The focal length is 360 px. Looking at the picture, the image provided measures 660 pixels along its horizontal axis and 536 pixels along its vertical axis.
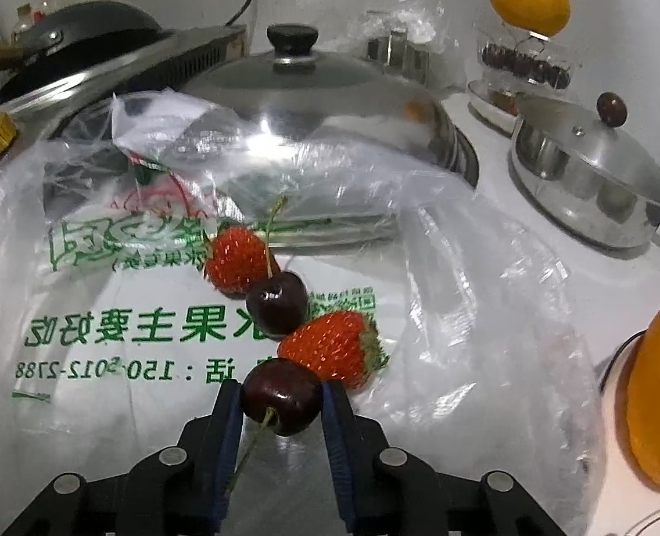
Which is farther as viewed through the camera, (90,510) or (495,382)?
(495,382)

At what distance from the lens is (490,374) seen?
11.4 centimetres

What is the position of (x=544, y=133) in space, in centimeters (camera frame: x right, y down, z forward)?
(15.6, -9.8, 21.1)

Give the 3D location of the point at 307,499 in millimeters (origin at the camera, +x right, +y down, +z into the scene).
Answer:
(-6, 84, 111)

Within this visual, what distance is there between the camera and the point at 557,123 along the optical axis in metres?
0.231

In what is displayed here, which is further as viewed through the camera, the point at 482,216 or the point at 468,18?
the point at 468,18

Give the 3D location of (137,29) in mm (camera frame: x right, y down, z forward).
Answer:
(-251, -346, 368)

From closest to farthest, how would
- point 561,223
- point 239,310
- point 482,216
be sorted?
point 482,216
point 239,310
point 561,223

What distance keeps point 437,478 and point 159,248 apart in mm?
184

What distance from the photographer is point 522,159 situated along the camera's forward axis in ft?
0.817

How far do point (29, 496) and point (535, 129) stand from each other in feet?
1.207

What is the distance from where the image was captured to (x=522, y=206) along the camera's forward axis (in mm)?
253

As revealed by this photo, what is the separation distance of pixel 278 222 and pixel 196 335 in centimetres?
6.9

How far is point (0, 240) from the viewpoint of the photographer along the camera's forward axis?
0.361 feet

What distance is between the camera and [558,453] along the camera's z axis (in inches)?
3.31

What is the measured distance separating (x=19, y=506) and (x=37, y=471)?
21mm

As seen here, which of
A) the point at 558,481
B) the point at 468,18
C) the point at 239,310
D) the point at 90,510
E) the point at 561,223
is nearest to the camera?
the point at 90,510

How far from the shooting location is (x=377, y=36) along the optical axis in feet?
1.136

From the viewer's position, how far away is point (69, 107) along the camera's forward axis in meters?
0.205

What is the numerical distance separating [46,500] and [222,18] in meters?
0.645

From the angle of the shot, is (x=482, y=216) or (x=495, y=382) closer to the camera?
(x=495, y=382)

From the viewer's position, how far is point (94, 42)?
31.3 cm

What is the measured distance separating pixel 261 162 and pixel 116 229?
100mm
